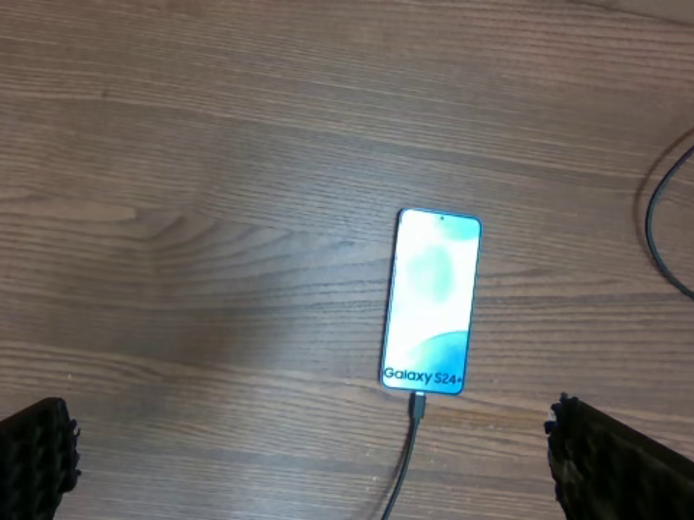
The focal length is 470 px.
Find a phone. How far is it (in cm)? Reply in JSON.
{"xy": [430, 309], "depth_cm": 41.0}
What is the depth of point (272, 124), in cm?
40.8
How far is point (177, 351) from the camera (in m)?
0.39
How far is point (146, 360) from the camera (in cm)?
39.2
